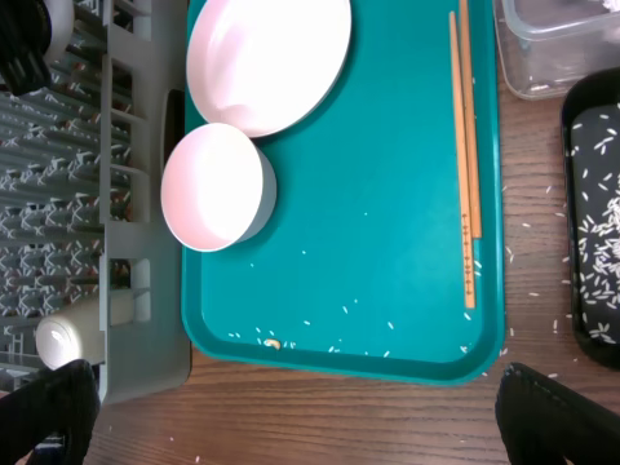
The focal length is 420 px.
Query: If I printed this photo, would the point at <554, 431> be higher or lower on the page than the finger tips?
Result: lower
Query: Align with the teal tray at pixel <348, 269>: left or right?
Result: right
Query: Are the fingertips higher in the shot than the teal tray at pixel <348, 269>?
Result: no
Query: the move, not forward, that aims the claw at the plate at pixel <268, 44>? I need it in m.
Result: left: 0.03 metres and up: 0.07 metres
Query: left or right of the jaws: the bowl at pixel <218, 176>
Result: left
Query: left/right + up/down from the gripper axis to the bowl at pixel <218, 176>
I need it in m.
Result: left: 0.08 metres and down: 0.06 metres
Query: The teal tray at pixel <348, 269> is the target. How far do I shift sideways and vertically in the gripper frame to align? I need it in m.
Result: right: 0.05 metres and down: 0.11 metres
